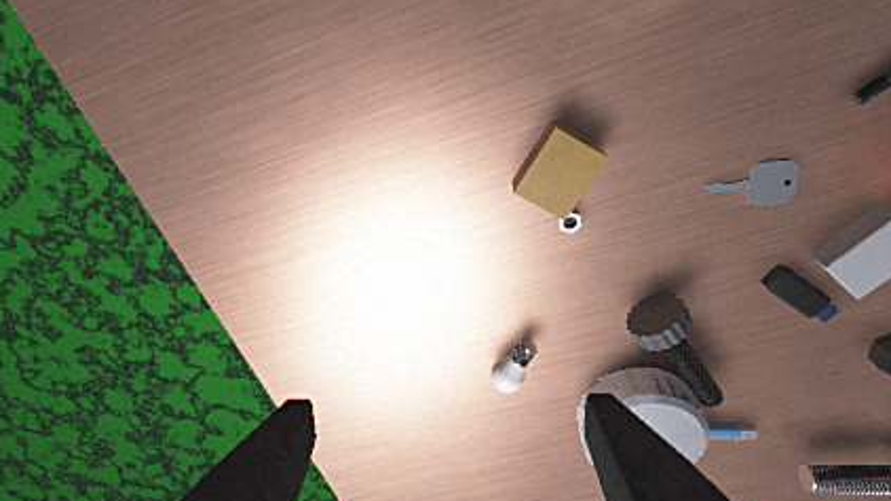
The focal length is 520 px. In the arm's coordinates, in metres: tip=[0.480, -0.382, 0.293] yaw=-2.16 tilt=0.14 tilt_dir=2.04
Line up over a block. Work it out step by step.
Block: pixel (558, 170)
Where the gripper would land: (469, 171)
Gap right in the picture: about 0.050 m
Gap up in the picture: about 0.009 m
Picture right, in the arm's axes = (cos(yaw), sin(yaw)) = (cos(-2.16), sin(-2.16)) = (-0.556, -0.831)
Picture up, in the arm's axes = (-sin(yaw), cos(yaw)) = (0.831, -0.556)
Move = gap right * picture right + gap up * picture up = 0.050 * (-0.556, -0.831) + 0.009 * (0.831, -0.556) = (-0.020, -0.047) m
Goal = tip + move = (0.480, -0.382) + (-0.020, -0.047) = (0.460, -0.429) m
Distance to move = sqrt((-0.020)^2 + (-0.047)^2) = 0.051 m
Already lined up (within 0.02 m)? 0.051 >= 0.02, so no
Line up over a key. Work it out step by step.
Key: pixel (765, 182)
Where the gripper would land: (469, 171)
Gap right in the picture: about 0.174 m
Gap up in the picture: about -0.003 m
Picture right, in the arm's axes = (cos(yaw), sin(yaw)) = (cos(-2.16), sin(-2.16)) = (-0.556, -0.831)
Picture up, in the arm's axes = (-sin(yaw), cos(yaw)) = (0.831, -0.556)
Move = gap right * picture right + gap up * picture up = 0.174 * (-0.556, -0.831) + (-0.003) * (0.831, -0.556) = (-0.099, -0.143) m
Goal = tip + move = (0.480, -0.382) + (-0.099, -0.143) = (0.381, -0.525) m
Distance to move = sqrt((-0.099)^2 + (-0.143)^2) = 0.174 m
Already lined up (within 0.02 m)? 0.174 >= 0.02, so no
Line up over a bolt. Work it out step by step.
Bolt: pixel (666, 328)
Where the gripper would land: (469, 171)
Gap right in the picture: about 0.120 m
Gap up in the picture: about -0.084 m
Picture right, in the arm's axes = (cos(yaw), sin(yaw)) = (cos(-2.16), sin(-2.16)) = (-0.556, -0.831)
Picture up, in the arm's axes = (-sin(yaw), cos(yaw)) = (0.831, -0.556)
Move = gap right * picture right + gap up * picture up = 0.120 * (-0.556, -0.831) + (-0.084) * (0.831, -0.556) = (-0.137, -0.053) m
Goal = tip + move = (0.480, -0.382) + (-0.137, -0.053) = (0.343, -0.435) m
Distance to move = sqrt((-0.137)^2 + (-0.053)^2) = 0.147 m
Already lined up (within 0.02 m)? 0.147 >= 0.02, so no
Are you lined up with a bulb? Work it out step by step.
Bulb: pixel (514, 366)
Where the gripper would land: (469, 171)
Gap right in the picture: about 0.032 m
Gap up in the picture: about -0.133 m
Picture right, in the arm's axes = (cos(yaw), sin(yaw)) = (cos(-2.16), sin(-2.16)) = (-0.556, -0.831)
Picture up, in the arm's axes = (-sin(yaw), cos(yaw)) = (0.831, -0.556)
Move = gap right * picture right + gap up * picture up = 0.032 * (-0.556, -0.831) + (-0.133) * (0.831, -0.556) = (-0.128, 0.047) m
Goal = tip + move = (0.480, -0.382) + (-0.128, 0.047) = (0.352, -0.335) m
Distance to move = sqrt((-0.128)^2 + 0.047^2) = 0.136 m
Lined up (within 0.02 m)? 0.136 >= 0.02, so no
